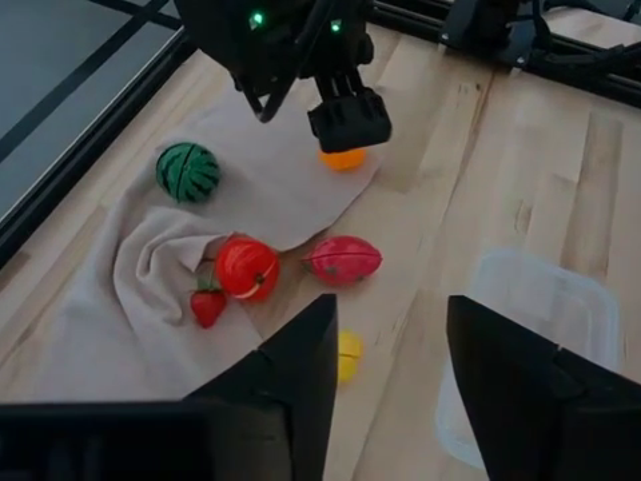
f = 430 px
Depth estimate for the spot at (124,23), please. I need it in centimetres. Digits only. 194.2
Distance from camera: which is greater, the spot at (28,194) or the small red strawberry @ (207,306)? spot at (28,194)
What's the z-distance of the green striped ball @ (187,170) from the camera (centimetres)? Digits only. 44.1
Depth to the spot at (445,35), please. I need it in centimetres. Digits only. 59.5
Please tell me the depth of the spot at (464,30) as seen from the camera. I need it in centimetres. Digits only. 58.7
If I'm looking through this camera, how far away is the spot at (490,42) (centimetres)? Digits only. 58.4
farther from camera: the spot at (52,132) or the spot at (406,70)? spot at (52,132)
Checking: how far is the small red strawberry @ (207,306) from the green striped ball @ (187,170) (centimetres)? Digits only. 13.8
